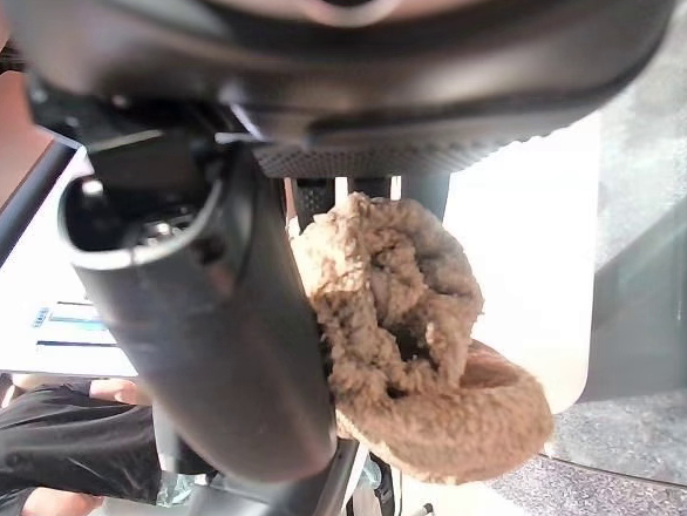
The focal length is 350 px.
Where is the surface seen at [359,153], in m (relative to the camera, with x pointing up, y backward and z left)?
(0.020, -0.069, -0.003)

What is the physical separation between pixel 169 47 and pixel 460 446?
0.084 m

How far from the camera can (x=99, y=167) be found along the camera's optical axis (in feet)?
0.171

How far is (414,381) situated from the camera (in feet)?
0.243

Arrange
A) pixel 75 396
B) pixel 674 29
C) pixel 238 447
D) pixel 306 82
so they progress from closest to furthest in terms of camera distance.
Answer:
pixel 306 82 → pixel 238 447 → pixel 674 29 → pixel 75 396

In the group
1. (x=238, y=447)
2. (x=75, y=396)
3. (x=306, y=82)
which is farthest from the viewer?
(x=75, y=396)

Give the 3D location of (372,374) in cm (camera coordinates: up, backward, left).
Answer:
(-2.5, -7.5, -0.6)

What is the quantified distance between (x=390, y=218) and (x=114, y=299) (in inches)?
2.15

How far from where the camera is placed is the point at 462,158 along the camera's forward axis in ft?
0.237

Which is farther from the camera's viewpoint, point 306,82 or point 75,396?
point 75,396

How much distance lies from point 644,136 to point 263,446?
335 millimetres

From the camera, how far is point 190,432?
69mm

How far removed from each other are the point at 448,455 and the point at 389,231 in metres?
0.049

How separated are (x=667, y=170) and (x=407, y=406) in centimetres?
28.8

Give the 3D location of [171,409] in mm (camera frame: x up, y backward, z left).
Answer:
(-29, -66, 33)

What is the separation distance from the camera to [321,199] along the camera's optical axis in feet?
0.343

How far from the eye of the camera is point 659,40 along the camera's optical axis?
0.160ft

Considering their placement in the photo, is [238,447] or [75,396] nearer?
[238,447]

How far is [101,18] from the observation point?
40 millimetres

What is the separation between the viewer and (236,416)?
67mm

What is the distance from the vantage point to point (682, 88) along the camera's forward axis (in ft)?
0.805
